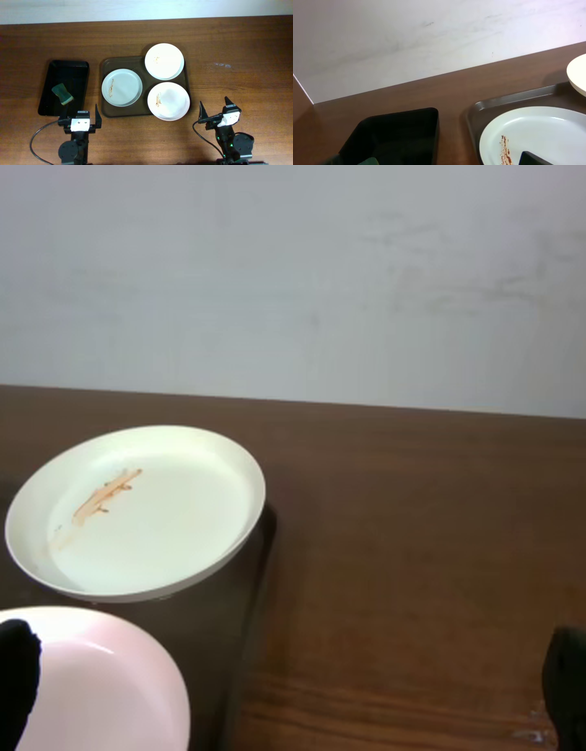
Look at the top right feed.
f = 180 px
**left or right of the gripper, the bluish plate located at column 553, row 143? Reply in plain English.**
With respect to the fingers, the bluish plate located at column 553, row 143 is located on the right.

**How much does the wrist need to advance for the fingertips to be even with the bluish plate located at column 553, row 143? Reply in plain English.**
Counting only the direction the gripper points, the bluish plate located at column 553, row 143 is ahead of the jaw tips by 15 cm.

